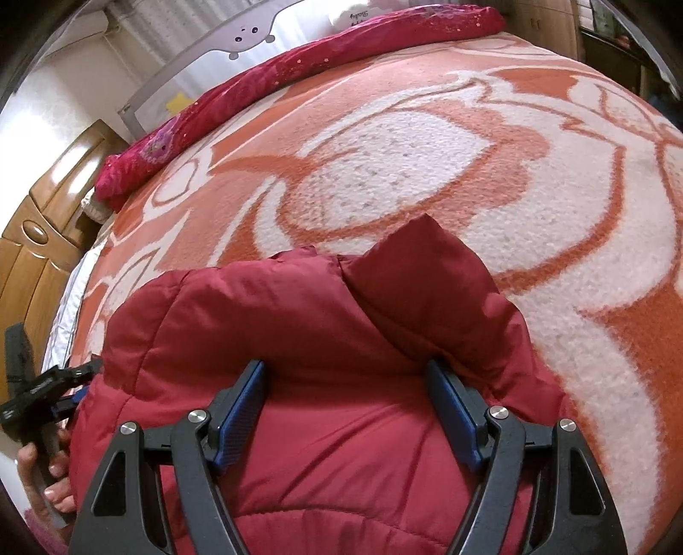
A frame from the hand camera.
Quick one: depth of the jacket located at (298,308)? Roughly is fine. Tell me briefly.
Answer:
Depth: 111 mm.
Please compute the straight-line distance between the jacket located at (298,308) and pixel (285,215). Roughly is fine. Tell me briefly.
Answer:
roughly 173 mm
Along the viewing direction, how far away is pixel (181,181)? Roughly is fine. Tell me briefly.
Answer:
505 mm.
Could you tell me how far apart pixel (181,181) and pixel (458,92) really are? Roughly is fine. Tell me briefly.
Answer:
Roughly 610 mm in a straight line.
